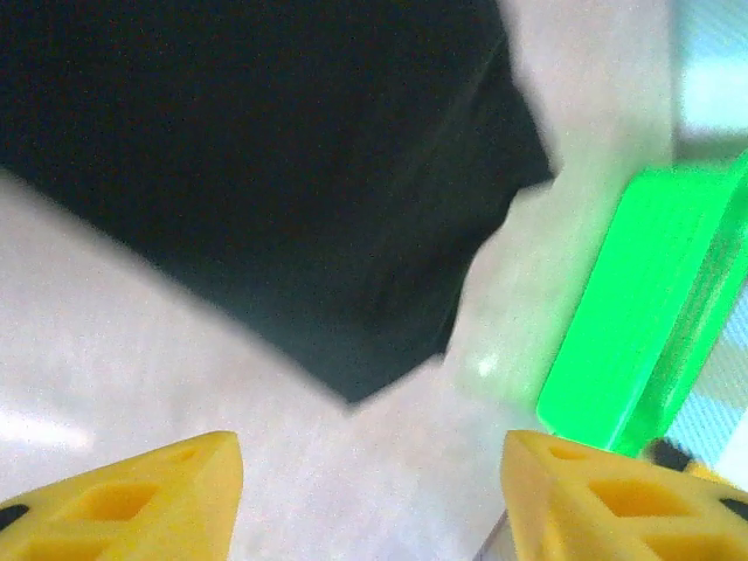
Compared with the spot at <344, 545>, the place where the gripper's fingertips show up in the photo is higher.
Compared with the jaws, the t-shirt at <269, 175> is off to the left.
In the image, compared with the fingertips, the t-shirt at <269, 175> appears higher.
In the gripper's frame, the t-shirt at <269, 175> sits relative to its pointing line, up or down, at 1 inch up.
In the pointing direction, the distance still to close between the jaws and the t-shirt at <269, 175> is 6 inches.
